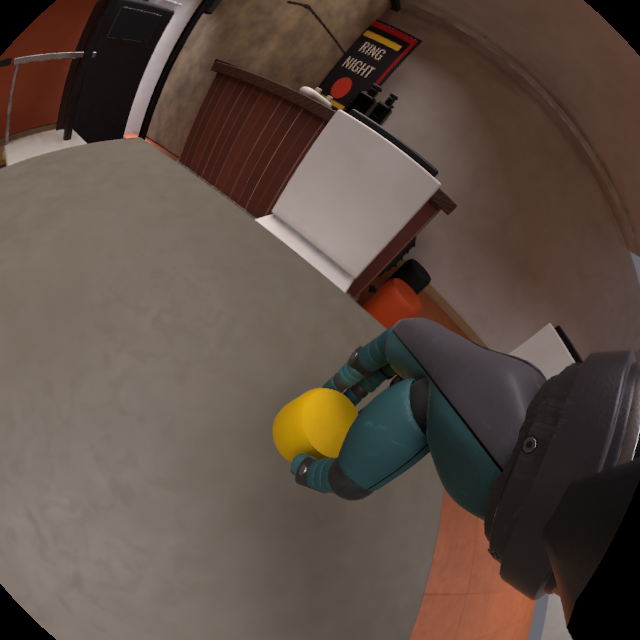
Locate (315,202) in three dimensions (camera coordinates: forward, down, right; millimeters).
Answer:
(1008, -512, -20)

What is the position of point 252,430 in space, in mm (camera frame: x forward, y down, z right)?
(240, 117, -71)

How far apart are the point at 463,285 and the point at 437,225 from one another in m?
0.907

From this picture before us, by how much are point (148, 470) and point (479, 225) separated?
3493 mm

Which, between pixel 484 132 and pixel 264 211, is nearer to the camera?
pixel 264 211

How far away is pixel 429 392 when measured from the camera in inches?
2.81

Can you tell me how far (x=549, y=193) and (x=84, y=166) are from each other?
3972mm

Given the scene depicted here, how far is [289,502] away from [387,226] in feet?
3.257

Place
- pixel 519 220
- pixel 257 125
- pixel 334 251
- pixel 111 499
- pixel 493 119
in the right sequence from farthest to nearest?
1. pixel 519 220
2. pixel 493 119
3. pixel 257 125
4. pixel 334 251
5. pixel 111 499

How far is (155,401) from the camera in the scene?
7.78 inches

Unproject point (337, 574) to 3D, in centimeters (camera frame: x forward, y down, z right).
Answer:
(16.9, 27.5, 1.9)

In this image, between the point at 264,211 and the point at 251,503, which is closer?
the point at 251,503

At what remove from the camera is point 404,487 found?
0.291m

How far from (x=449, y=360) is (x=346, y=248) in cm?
105.7

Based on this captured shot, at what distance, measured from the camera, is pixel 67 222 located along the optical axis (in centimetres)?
21.7

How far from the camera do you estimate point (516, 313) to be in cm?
287.4

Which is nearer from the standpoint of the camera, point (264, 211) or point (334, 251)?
point (334, 251)

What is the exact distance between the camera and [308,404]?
151mm

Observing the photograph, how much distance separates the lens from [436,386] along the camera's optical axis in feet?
0.224

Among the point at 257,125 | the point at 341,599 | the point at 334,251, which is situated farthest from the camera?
the point at 257,125

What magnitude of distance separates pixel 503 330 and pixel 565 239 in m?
1.682

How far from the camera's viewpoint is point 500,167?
2062 mm

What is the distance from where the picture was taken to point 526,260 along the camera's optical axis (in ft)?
8.123
